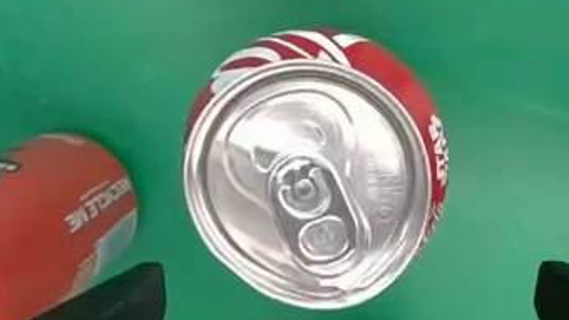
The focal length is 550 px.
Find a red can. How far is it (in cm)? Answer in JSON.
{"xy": [315, 166], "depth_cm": 11.3}
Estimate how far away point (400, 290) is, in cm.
25.7
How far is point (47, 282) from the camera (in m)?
0.174
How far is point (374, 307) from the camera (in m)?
0.261
